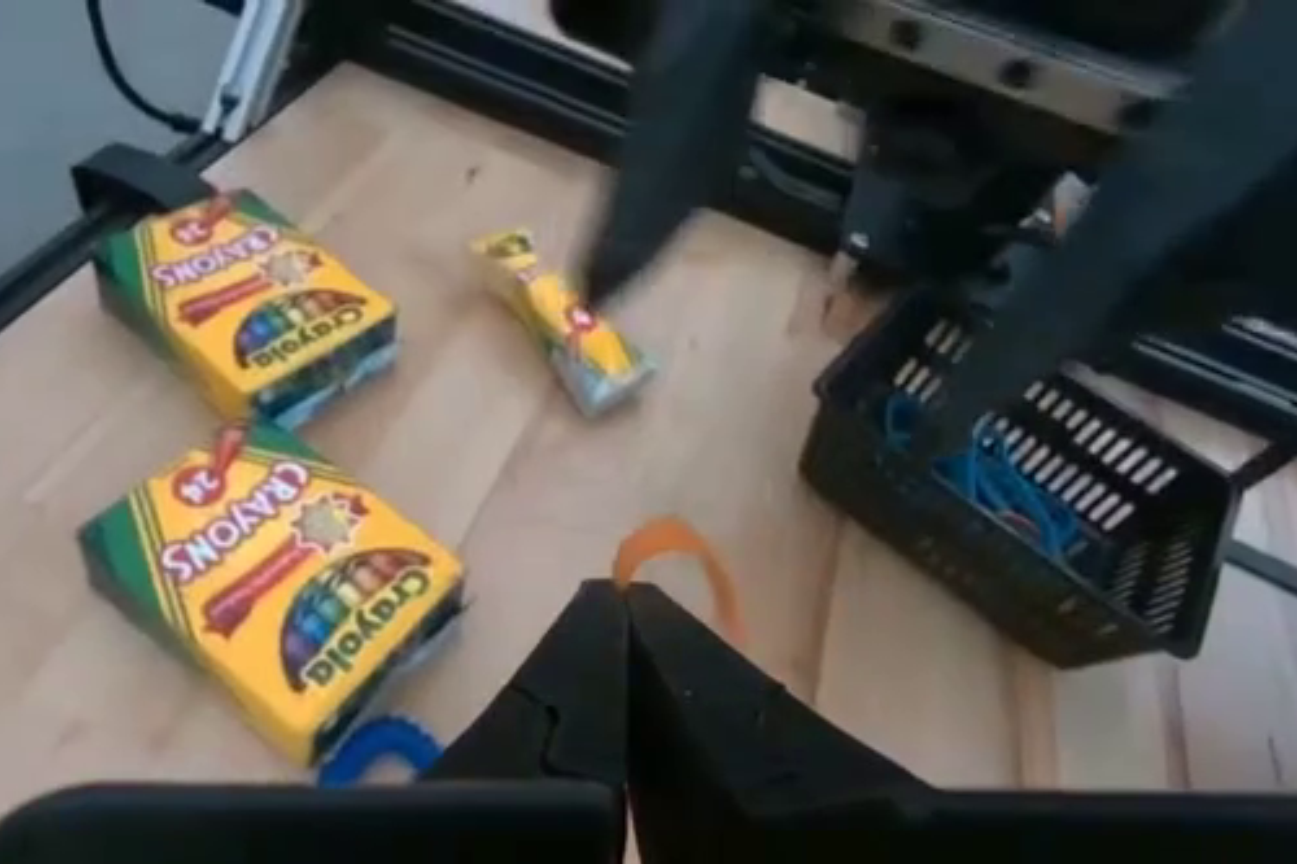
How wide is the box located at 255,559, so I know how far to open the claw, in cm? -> Approximately 9.7 cm.
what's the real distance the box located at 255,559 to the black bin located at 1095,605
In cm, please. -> roughly 28.1 cm
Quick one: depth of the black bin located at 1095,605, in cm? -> Its depth is about 28.9 cm.
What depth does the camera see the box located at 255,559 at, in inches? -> Looks like 10.0 in.
